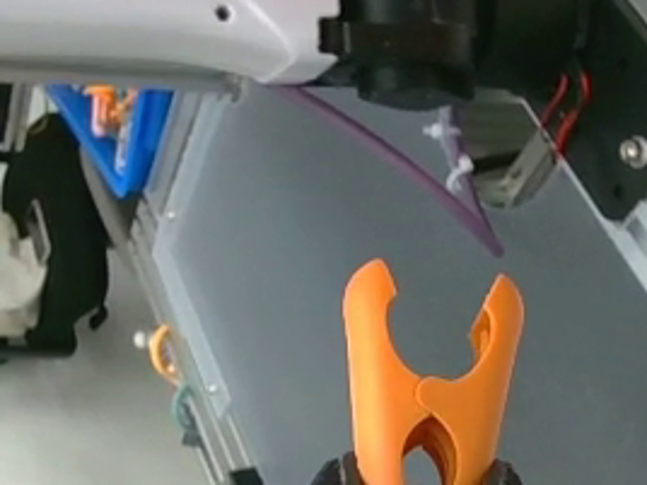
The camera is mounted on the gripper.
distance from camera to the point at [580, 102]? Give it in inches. 18
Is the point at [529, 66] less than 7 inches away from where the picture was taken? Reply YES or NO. NO
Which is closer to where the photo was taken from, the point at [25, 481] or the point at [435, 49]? point at [435, 49]
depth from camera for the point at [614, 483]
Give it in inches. 17
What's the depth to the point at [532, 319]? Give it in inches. 19
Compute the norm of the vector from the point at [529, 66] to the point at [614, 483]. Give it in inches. 8
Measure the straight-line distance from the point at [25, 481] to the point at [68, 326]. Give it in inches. 15
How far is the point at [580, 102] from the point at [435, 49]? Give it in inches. 4
